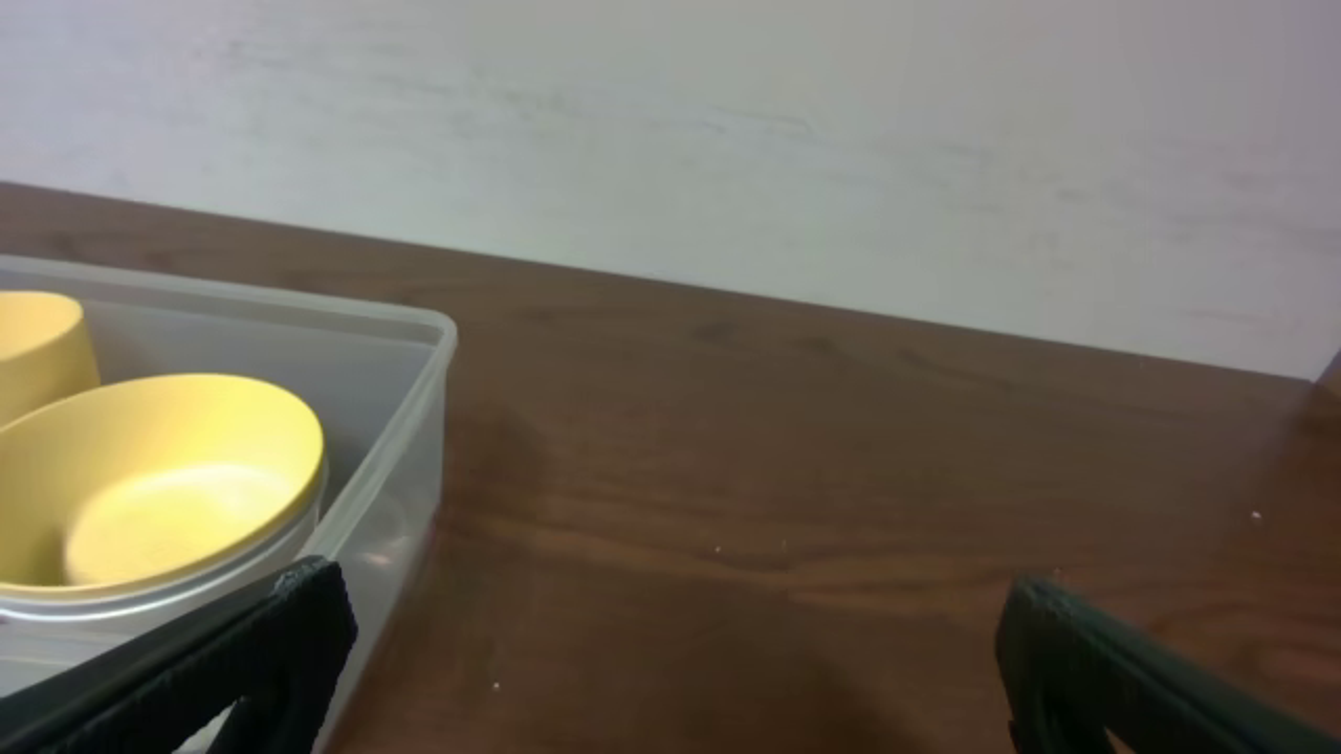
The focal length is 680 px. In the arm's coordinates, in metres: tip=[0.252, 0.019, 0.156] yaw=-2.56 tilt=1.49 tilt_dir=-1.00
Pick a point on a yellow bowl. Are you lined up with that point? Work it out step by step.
Yellow bowl: at (49, 367)
Where the gripper would land if it went straight down: below the image
Error right in the image ≈ -0.242 m
Error up in the image ≈ 0.170 m
Image right, in the arm's axes = (cos(yaw), sin(yaw)) = (cos(-2.56), sin(-2.56)) = (-0.836, -0.549)
Image up, in the arm's axes = (-sin(yaw), cos(yaw)) = (0.549, -0.836)
Move = error right * image right + error up * image up = -0.242 * (-0.836, -0.549) + 0.170 * (0.549, -0.836) = (0.296, -0.009) m
Goal = tip + move = (0.252, 0.019) + (0.296, -0.009) = (0.548, 0.010) m
Distance to move = sqrt(0.296^2 + (-0.009)^2) = 0.296 m
Lined up (within 0.02 m)? 0.296 >= 0.02, so no
